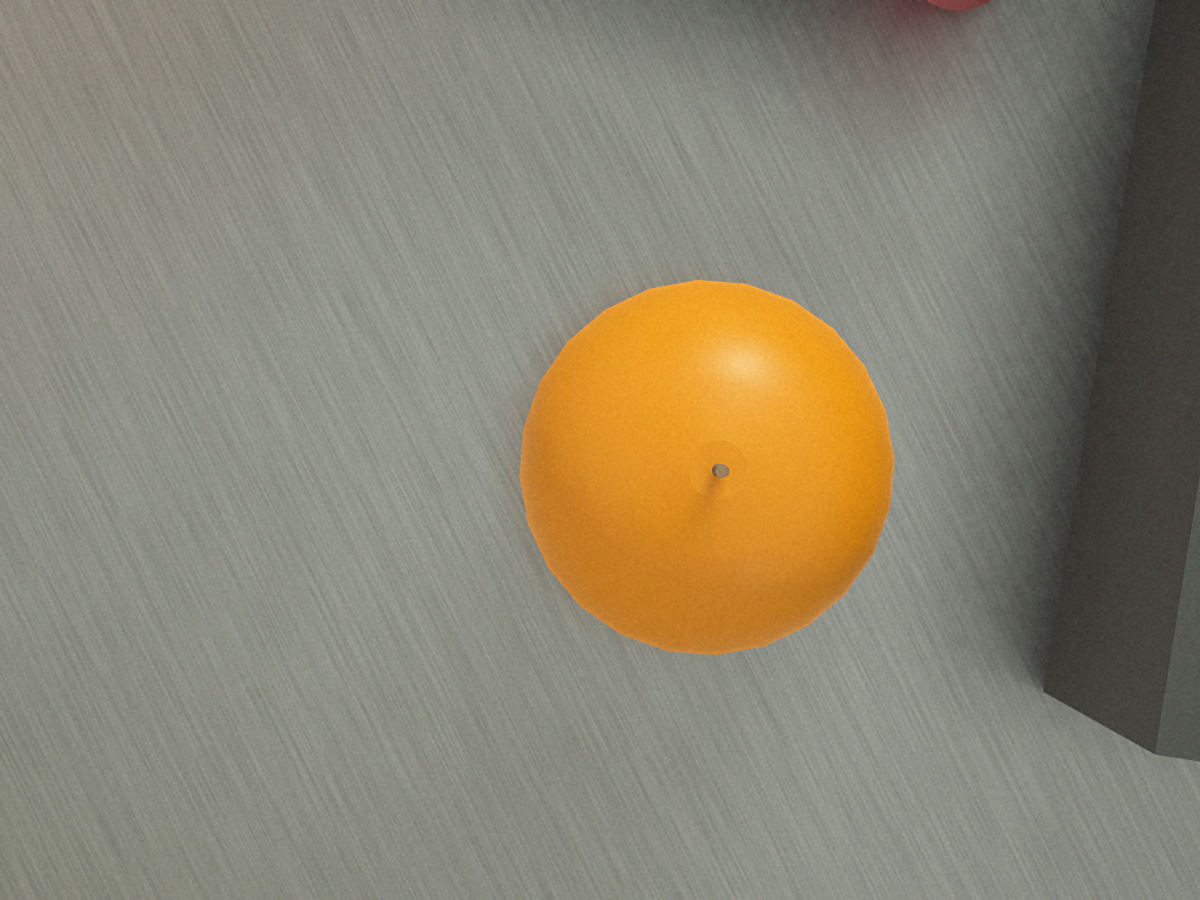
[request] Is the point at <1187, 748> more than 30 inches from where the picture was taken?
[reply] no
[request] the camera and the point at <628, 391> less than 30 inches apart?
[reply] yes
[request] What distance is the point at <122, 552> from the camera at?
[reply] approx. 14.7 inches
